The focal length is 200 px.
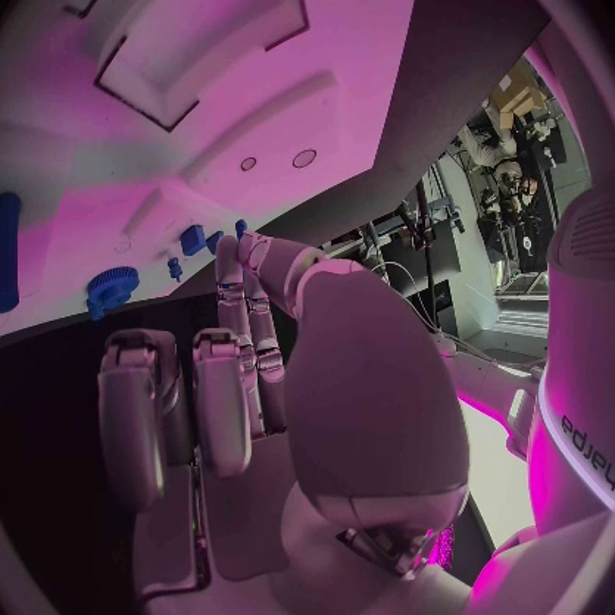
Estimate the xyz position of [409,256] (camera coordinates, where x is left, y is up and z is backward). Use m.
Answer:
(-0.766, 0.308, -1.363)

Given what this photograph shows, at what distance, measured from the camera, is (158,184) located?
10.1cm

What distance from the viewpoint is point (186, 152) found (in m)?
0.094

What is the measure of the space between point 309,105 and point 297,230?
0.283m

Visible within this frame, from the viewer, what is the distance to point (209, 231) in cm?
18.9

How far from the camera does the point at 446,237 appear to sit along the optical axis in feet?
4.072

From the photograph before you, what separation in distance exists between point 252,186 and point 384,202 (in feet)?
1.309

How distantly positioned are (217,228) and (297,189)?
0.095 meters

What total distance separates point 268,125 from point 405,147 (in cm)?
21.8

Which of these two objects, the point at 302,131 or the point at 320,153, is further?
the point at 320,153

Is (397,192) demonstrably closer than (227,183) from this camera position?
No

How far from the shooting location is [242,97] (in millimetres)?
82

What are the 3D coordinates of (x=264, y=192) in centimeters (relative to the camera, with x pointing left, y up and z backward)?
(4.1, 9.0, -17.8)

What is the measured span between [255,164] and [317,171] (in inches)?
3.04

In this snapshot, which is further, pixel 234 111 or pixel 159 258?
pixel 159 258

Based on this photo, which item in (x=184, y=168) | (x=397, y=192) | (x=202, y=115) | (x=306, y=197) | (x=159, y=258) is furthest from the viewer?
(x=397, y=192)

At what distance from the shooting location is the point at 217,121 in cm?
8.8

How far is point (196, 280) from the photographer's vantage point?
0.356 meters

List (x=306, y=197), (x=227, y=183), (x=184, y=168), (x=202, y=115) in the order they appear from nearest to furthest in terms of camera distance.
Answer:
1. (x=202, y=115)
2. (x=184, y=168)
3. (x=227, y=183)
4. (x=306, y=197)

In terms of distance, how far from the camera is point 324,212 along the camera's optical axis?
0.352m

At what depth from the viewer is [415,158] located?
262 millimetres

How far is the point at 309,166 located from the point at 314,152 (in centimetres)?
2.1

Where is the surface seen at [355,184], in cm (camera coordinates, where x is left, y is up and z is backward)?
(-7.6, 15.5, -28.8)
